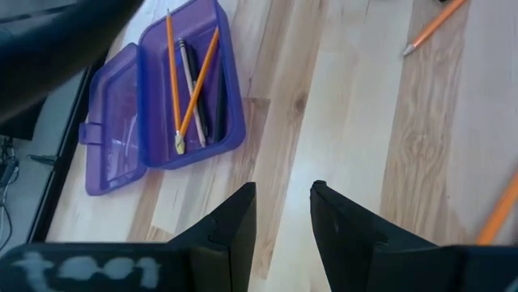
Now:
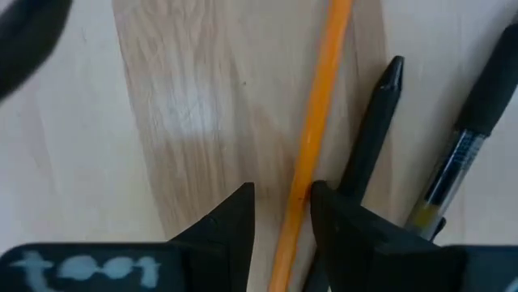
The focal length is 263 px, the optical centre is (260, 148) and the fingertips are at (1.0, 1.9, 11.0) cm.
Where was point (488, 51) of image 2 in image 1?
out of view
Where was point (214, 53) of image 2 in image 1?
[435, 179]
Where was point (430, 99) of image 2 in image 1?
out of view
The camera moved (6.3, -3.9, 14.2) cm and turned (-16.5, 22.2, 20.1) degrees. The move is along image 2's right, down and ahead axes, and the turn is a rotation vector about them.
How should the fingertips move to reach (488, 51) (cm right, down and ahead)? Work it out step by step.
Same point in image 1: out of view, so can't triangulate
Depth by eye ≈ 10.0 cm
Right of the camera = (x − centre x) × depth ÷ focal length = (488 − 260) × 10.0 ÷ 263 = 8.7 cm
Down from the camera = (y − centre y) × depth ÷ focal length = (51 − 148) × 10.0 ÷ 263 = -3.7 cm
From the fingertips = (right, down, depth) − fingertips = (8.7, -3.7, 10.0) − (1.0, 1.9, 11.0) = (7.7, -5.6, -1.0) cm
Would closing now pinch that exact spot? no
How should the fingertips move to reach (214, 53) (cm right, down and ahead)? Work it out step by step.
Same point in image 1: (435, 179)
Lens distortion: small
With the camera's turn undone = (435, 179) rotated by (16.5, -22.2, -20.1) degrees = (305, 66)
Disparity in x = 305 − 214 = 91 px
Pixels from centre = 305 − 260 = 45 px
Depth = (focal length × move right − pixels from centre × move ahead) ÷ disparity = (263 × 6.3 − 45 × 14.2) ÷ 91 = (1656.9 − 639) ÷ 91 = 1017.9 ÷ 91 = 11.2 cm
Right of the camera = (x − centre x) × depth ÷ focal length = (214 − 260) × 11.2 ÷ 263 = -2.0 cm
Down from the camera = (y − centre y) × depth ÷ focal length = (53 − 148) × 11.2 ÷ 263 = -4.0 cm
From the fingertips = (right, down, depth) − fingertips = (-2.0, -4.0, 11.2) − (1.0, 1.9, 11.0) = (-3.0, -5.9, 0.2) cm
Would closing now pinch that exact spot? no
